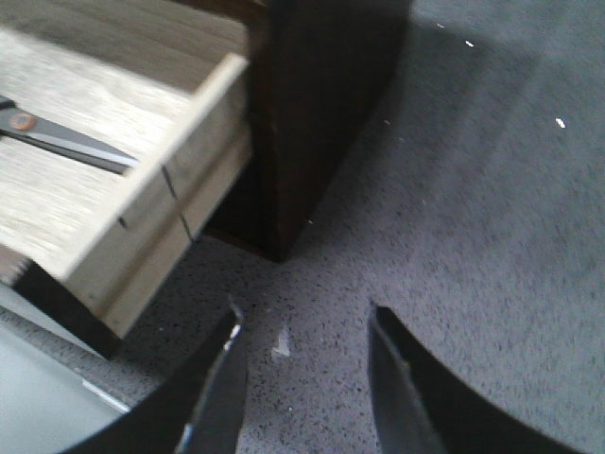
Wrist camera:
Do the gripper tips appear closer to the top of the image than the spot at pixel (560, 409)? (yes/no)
Yes.
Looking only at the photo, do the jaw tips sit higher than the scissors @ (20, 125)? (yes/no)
No.
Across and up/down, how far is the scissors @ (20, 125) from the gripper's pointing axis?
The gripper should go 152 millimeters left and 29 millimeters up.
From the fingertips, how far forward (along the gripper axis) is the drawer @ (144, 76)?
198 millimeters in the pointing direction.
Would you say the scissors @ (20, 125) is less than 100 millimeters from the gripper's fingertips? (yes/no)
No
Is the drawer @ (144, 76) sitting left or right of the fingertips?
Left, no doubt.
